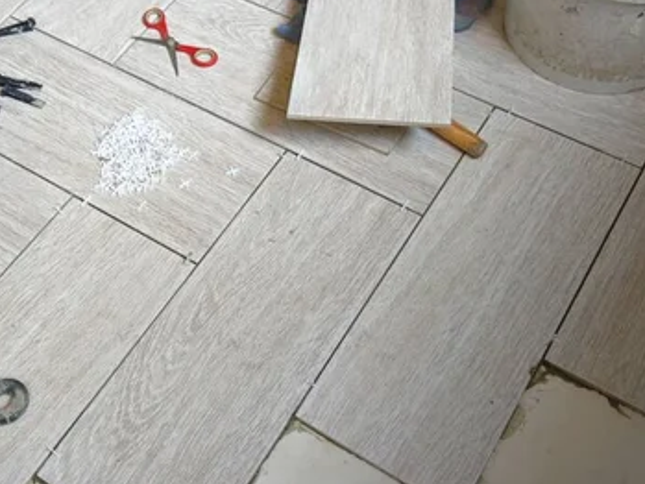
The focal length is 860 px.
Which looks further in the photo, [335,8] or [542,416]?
[335,8]

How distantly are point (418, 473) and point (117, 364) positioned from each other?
42cm

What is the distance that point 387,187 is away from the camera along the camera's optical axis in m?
1.28

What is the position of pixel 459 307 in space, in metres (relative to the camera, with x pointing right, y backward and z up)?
(0.18, -1.18, -0.09)

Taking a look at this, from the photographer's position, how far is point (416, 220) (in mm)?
1252

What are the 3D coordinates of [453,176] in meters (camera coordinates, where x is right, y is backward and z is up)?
(0.19, -1.29, 0.10)

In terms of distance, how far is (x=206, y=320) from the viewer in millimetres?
1180

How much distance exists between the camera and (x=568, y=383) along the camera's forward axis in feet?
3.75

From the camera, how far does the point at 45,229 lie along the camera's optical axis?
126 centimetres

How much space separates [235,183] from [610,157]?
56 centimetres

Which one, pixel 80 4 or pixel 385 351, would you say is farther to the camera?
pixel 80 4

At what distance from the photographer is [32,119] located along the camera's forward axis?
136 centimetres

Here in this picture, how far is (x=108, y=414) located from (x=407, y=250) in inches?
18.4

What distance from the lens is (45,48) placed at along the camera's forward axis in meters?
1.43

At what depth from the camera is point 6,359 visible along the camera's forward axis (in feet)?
3.80

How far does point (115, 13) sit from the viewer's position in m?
1.47

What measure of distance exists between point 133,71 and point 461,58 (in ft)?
1.77

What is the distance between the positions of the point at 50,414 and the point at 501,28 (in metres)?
0.93

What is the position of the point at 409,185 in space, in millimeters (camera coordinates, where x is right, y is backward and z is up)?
(128, -1281, 84)

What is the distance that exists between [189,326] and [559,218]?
21.5 inches
